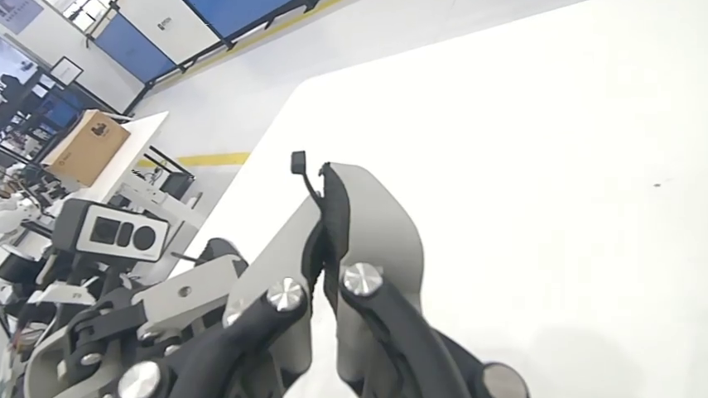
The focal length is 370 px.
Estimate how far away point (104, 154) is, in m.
1.538
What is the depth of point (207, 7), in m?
3.576
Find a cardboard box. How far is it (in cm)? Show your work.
Location: (78, 160)
Endpoints: (62, 179), (109, 117)
Apparent size = sqrt((109 - 62)**2 + (179 - 117)**2) = 78 px
True size ~ 30.8 cm
Depth = focal length * true size / apparent size = 370 * 30.8 / 78 = 146.1 cm
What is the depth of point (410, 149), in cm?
41.6
